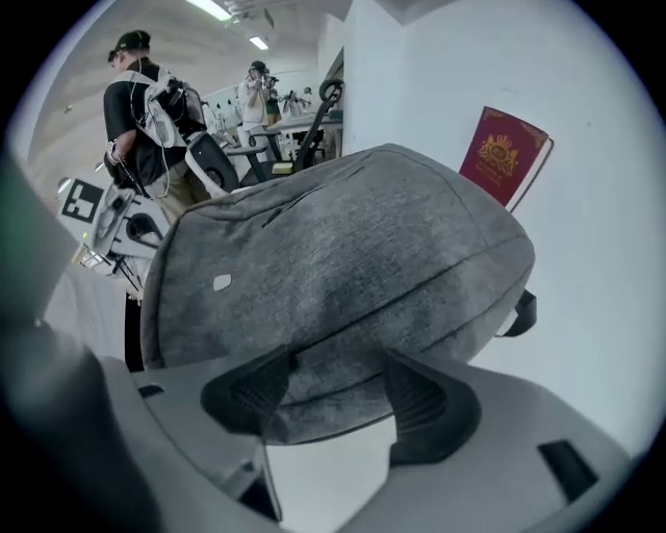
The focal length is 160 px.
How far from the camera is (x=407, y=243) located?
120mm

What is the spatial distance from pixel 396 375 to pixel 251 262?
181 mm

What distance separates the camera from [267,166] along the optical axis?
117.6 centimetres

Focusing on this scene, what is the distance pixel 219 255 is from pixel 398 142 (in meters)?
0.809

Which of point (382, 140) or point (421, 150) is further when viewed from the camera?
point (382, 140)

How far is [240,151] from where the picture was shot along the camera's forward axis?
67.2cm

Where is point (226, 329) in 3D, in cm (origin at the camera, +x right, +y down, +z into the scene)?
(-10.8, 6.0, 13.1)

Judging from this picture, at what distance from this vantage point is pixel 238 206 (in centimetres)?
21.3

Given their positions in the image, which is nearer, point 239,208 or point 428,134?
point 239,208

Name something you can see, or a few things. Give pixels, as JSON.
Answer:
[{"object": "red booklet", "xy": [505, 154]}]

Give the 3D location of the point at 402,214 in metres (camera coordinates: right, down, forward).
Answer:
(0.061, -0.049, 0.132)

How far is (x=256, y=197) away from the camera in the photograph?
0.222 m

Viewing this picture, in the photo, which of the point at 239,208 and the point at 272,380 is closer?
the point at 272,380

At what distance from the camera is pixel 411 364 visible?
0.063 metres

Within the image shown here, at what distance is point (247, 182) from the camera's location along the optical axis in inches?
39.69

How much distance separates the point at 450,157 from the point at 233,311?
0.592m

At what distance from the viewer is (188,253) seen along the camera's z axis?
159 mm

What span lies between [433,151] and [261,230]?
0.565m
